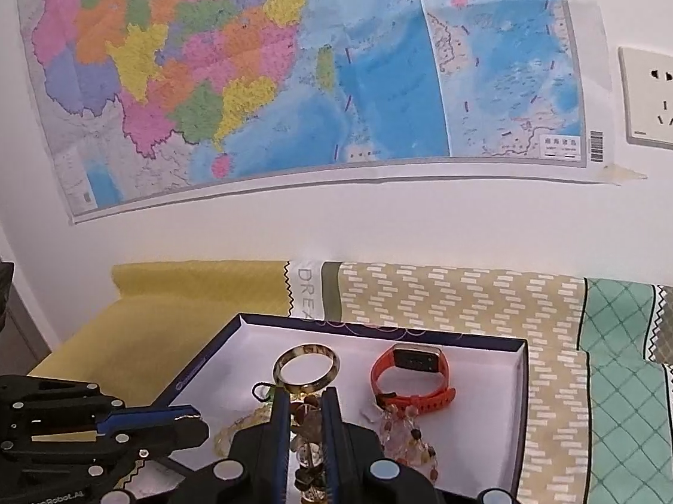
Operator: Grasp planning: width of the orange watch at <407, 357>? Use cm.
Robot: ~6.8 cm
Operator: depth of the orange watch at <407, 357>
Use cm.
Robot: ~30.6 cm
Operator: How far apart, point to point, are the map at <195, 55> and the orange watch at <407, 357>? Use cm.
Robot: ~41.4 cm
